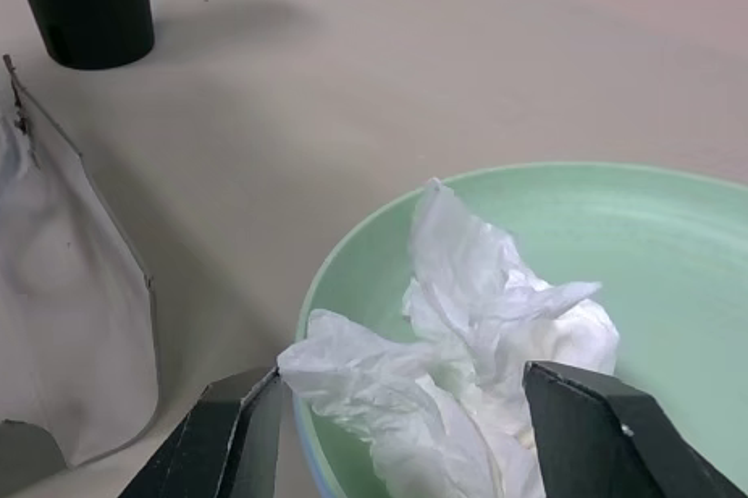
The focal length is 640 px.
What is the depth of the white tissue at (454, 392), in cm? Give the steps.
True size ≈ 5.2 cm
Endpoints: (379, 476), (550, 286)
Size in pixels = √((550 - 379)² + (476 - 286)²) = 256 px
Distance from the camera = focal length × true size / size in pixels = 640 × 5.2 / 256 = 13.0 cm
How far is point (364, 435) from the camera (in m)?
0.129
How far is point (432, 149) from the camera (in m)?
0.283
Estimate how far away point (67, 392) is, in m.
0.184
